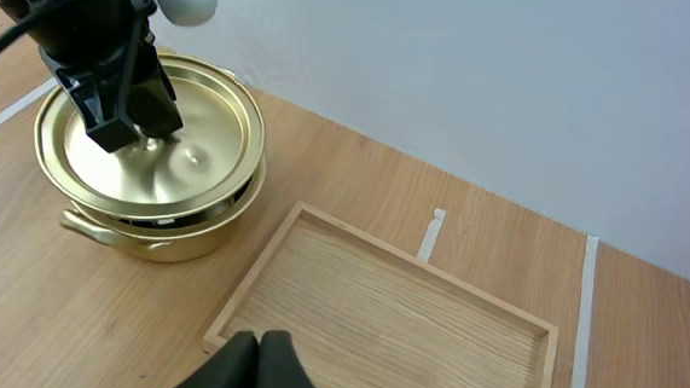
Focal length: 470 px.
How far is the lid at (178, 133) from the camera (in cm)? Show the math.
True size ≈ 17.2 cm
Opposite edges: (47, 175), (258, 108)
Size in the image = sqrt((258 - 47)^2 + (175 - 108)^2) = 221 px
Depth = focal length * true size / size in the image = 470 * 17.2 / 221 = 36.6 cm
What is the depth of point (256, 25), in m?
0.506
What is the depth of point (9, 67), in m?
0.525
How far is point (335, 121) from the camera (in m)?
0.555
